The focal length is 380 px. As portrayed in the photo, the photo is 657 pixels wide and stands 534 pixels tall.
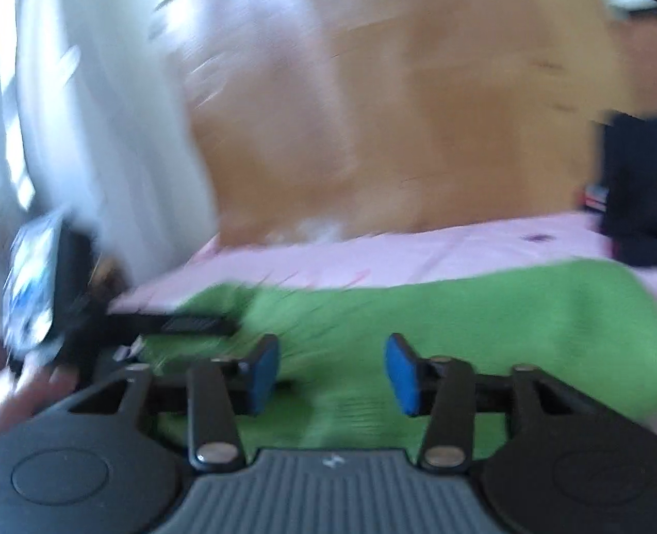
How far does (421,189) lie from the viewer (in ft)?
1.78

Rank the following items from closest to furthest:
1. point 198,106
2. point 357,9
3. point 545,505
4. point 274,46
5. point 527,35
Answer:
point 545,505 → point 527,35 → point 357,9 → point 274,46 → point 198,106

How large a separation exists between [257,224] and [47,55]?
757 mm

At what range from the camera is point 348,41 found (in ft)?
1.54

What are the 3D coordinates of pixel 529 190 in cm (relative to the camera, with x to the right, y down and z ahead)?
(27.0, -10.4, 45.9)

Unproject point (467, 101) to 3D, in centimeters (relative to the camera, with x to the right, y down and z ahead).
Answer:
(17.9, -21.5, 44.3)

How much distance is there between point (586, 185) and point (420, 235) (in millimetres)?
260

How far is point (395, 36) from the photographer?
0.44m

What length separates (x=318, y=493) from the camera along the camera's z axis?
4.9 centimetres

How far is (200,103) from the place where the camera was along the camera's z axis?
2.126ft

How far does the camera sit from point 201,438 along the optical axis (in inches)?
2.42

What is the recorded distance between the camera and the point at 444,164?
505mm

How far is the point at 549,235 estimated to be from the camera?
1.381 ft

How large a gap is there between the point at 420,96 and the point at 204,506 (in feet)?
1.70

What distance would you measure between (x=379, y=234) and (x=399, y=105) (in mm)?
212

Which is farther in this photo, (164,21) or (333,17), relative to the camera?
(164,21)

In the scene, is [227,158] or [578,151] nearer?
[578,151]

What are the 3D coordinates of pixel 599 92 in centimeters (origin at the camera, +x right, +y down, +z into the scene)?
(32.6, -21.3, 34.5)

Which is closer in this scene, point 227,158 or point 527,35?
point 527,35

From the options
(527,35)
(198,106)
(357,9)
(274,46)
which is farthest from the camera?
(198,106)

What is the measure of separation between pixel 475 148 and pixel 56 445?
522mm

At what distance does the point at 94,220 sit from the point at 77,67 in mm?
373

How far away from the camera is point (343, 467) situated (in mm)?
55
